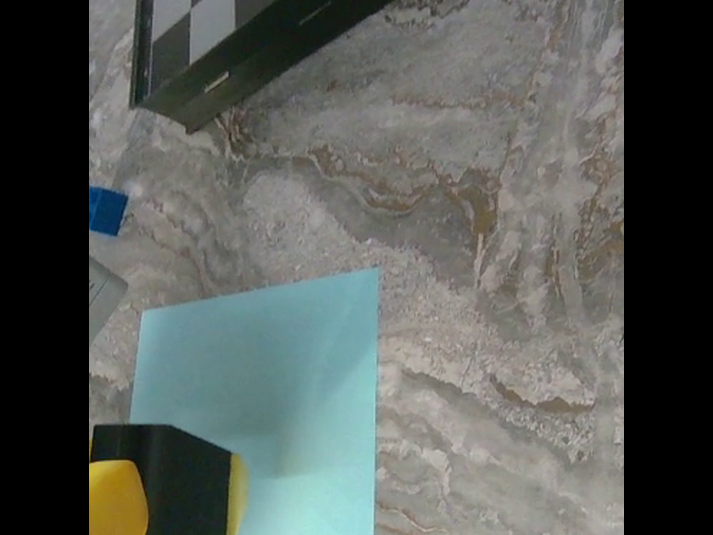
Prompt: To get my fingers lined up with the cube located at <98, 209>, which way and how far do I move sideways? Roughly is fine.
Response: About 0.22 m left.

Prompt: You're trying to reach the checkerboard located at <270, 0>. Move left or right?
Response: Left, no doubt.

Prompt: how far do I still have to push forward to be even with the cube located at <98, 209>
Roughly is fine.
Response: 0.31 m more.

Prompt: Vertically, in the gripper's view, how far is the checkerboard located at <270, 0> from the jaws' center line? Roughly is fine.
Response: 0.08 m up.

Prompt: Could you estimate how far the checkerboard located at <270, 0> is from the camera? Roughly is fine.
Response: Looks like 0.28 m.

